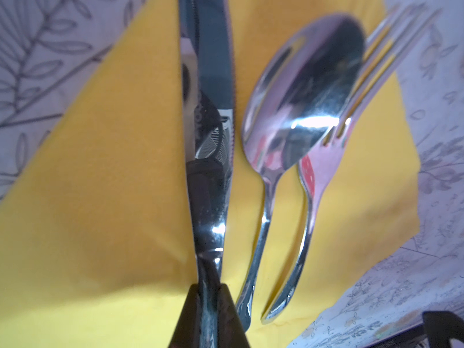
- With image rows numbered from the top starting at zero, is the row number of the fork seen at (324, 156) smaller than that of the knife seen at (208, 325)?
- Yes.
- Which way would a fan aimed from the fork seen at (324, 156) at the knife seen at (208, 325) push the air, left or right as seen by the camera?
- Left.
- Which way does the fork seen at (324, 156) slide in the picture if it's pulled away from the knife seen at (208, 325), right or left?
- Right.
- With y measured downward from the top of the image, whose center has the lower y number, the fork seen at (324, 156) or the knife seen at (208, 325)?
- The fork.
